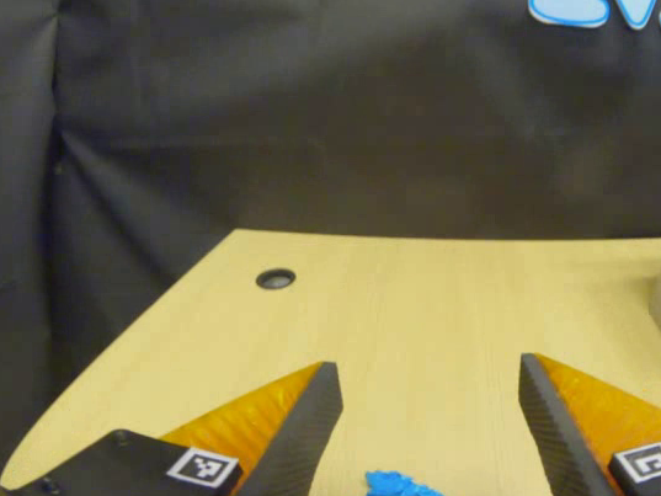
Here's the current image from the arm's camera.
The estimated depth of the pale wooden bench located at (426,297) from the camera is 484 millimeters.
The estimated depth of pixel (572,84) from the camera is 438 millimeters.
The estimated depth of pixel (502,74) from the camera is 465 millimeters.
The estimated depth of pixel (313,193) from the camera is 639 millimeters.
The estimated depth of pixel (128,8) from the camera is 569 millimeters.
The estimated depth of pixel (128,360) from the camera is 414 millimeters.
